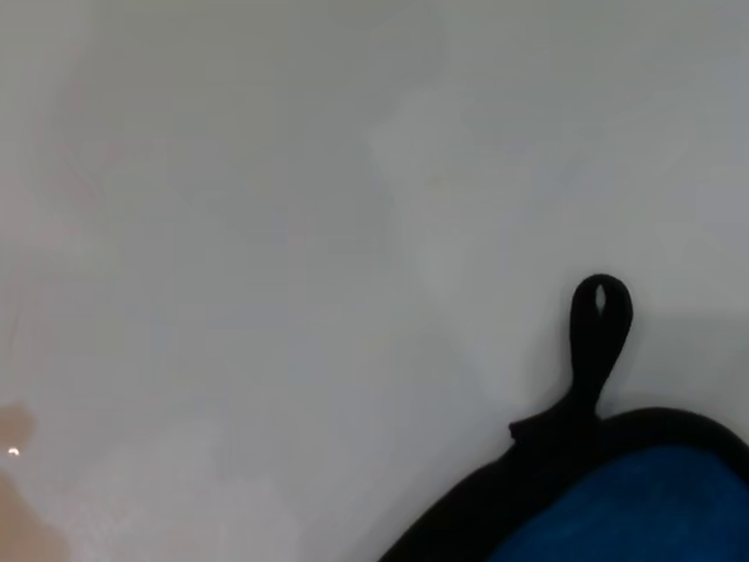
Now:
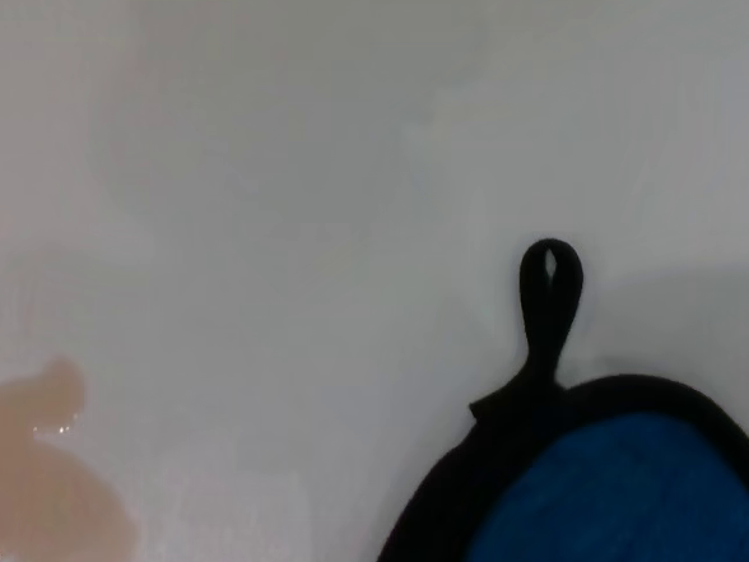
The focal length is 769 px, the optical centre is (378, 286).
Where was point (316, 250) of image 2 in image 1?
[311, 311]
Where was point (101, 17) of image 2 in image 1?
[114, 53]
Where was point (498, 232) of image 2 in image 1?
[492, 311]
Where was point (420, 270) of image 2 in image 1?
[413, 342]
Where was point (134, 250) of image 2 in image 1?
[125, 294]
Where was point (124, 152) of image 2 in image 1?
[125, 192]
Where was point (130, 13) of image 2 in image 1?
[145, 52]
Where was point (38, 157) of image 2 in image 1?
[35, 188]
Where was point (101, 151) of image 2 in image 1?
[101, 188]
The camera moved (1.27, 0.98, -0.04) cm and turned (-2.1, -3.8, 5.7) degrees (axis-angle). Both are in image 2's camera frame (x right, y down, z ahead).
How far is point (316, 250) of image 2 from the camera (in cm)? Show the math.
Same point in image 1: (311, 311)
Lens distortion: small
Corrected for the turn = (311, 311) rotated by (2.1, 3.8, -5.7) degrees = (364, 287)
Disparity in x = 364 - 316 = 48 px
Pixels from centre = 364 - 378 = -14 px
Depth = (focal length * move right - pixels from centre * move ahead) / disparity = (769 * 1.27 - (-14) * (-0.04)) / 48 = (976.63 - 0.56) / 48 = 976.07 / 48 = 20.3 cm
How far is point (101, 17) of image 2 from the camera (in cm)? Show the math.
Same point in image 1: (114, 53)
Lens distortion: small
Corrected for the turn = (114, 53) rotated by (2.1, 3.8, -5.7) degrees = (144, 52)
Disparity in x = 144 - 101 = 43 px
Pixels from centre = 144 - 378 = -234 px
Depth = (focal length * move right - pixels from centre * move ahead) / disparity = (769 * 1.27 - (-234) * (-0.04)) / 43 = (976.63 - 9.36) / 43 = 967.27 / 43 = 22.5 cm
